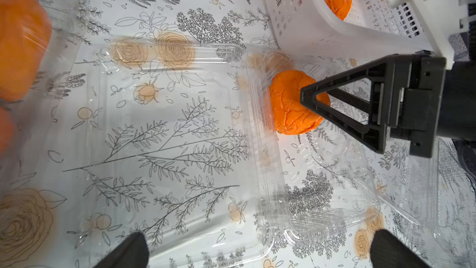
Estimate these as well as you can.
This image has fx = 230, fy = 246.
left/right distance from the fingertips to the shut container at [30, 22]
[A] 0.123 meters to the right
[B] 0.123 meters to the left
B
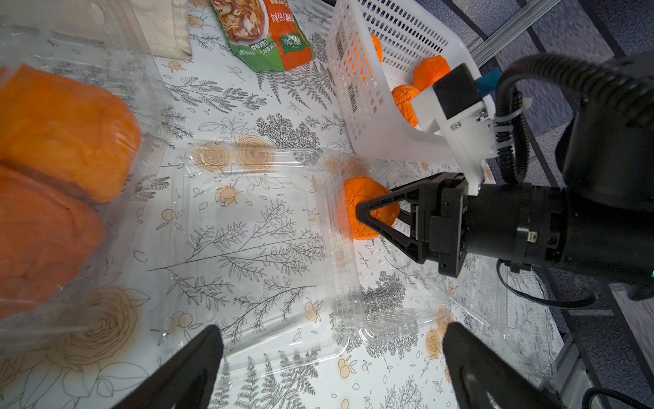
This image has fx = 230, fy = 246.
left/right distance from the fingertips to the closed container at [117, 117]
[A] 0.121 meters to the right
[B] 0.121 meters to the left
B
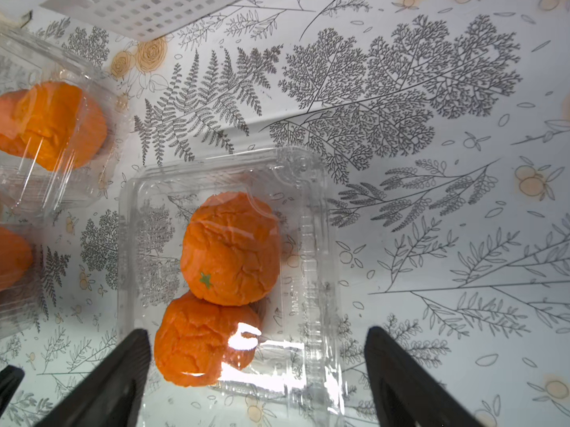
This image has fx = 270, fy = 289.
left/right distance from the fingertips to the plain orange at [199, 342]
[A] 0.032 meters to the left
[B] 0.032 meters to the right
A
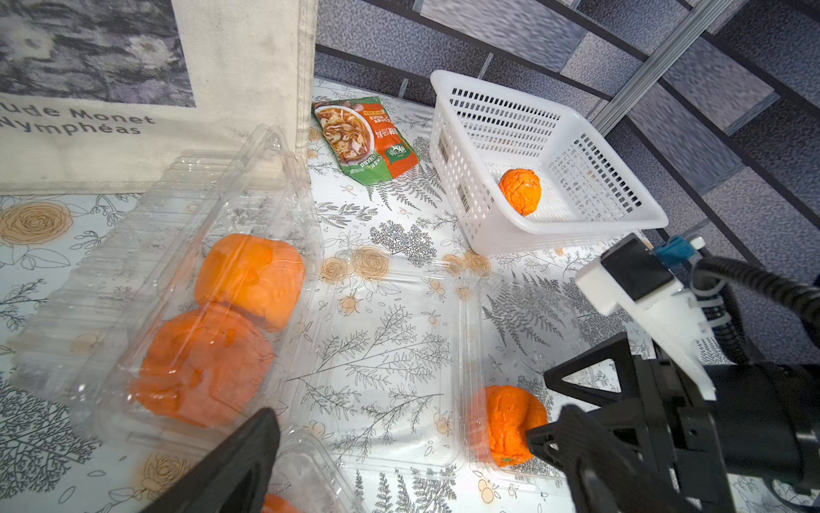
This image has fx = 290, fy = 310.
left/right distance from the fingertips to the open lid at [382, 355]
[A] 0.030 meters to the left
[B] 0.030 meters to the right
A
